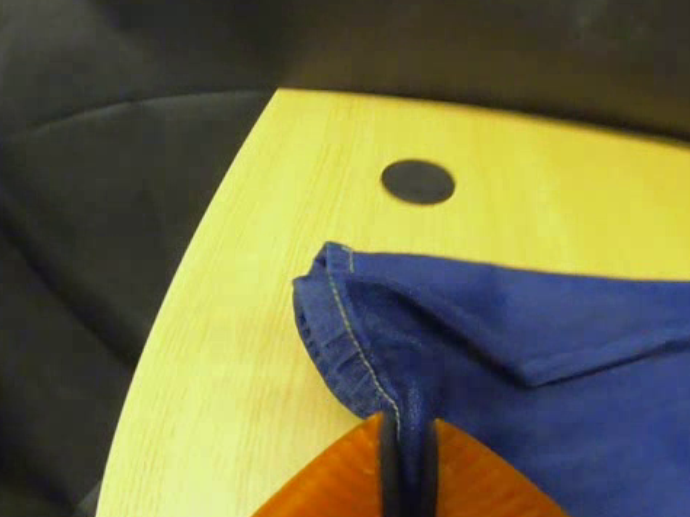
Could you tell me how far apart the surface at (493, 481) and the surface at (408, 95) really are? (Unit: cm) I get 39.5 cm.
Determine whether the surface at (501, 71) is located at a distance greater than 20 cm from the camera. yes
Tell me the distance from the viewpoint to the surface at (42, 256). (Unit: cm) Its depth is about 55.9 cm.
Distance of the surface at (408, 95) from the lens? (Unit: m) Close to 0.413 m.
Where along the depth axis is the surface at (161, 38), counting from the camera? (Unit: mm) The depth is 383 mm.
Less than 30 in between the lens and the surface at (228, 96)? yes
